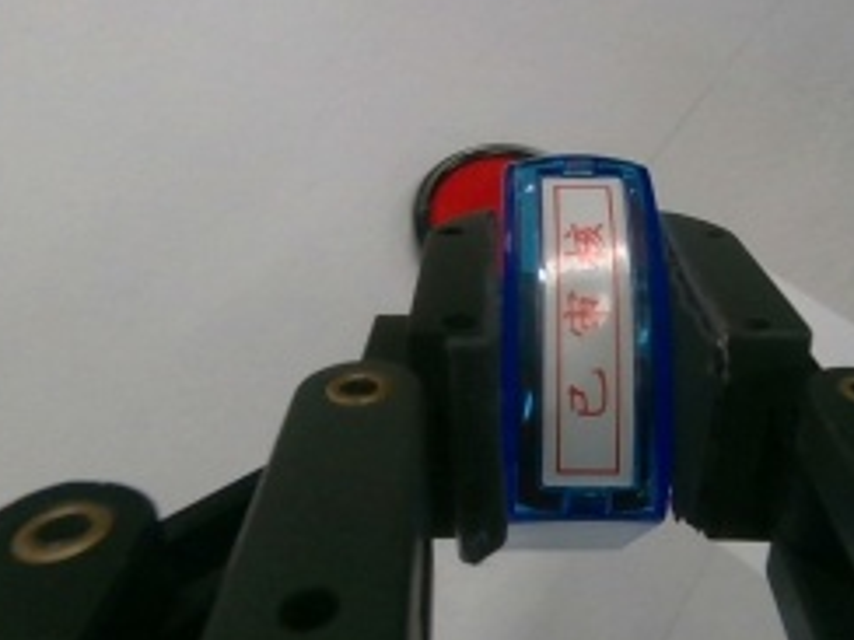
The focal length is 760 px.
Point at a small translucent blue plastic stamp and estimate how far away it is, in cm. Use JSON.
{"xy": [586, 299], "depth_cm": 10.2}
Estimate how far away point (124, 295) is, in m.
0.249
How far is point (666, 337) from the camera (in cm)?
10.2
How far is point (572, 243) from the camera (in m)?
0.105
